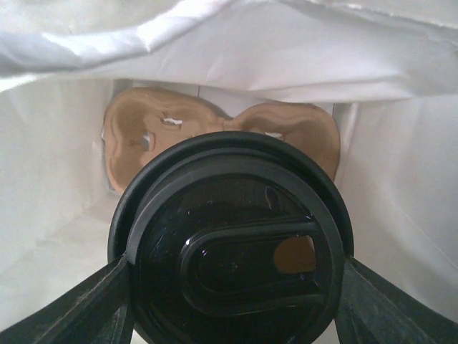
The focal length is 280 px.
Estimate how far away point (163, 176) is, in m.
0.095
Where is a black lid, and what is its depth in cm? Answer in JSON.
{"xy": [227, 225], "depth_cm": 8.9}
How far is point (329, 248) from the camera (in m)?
0.089
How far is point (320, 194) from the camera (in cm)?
10.0
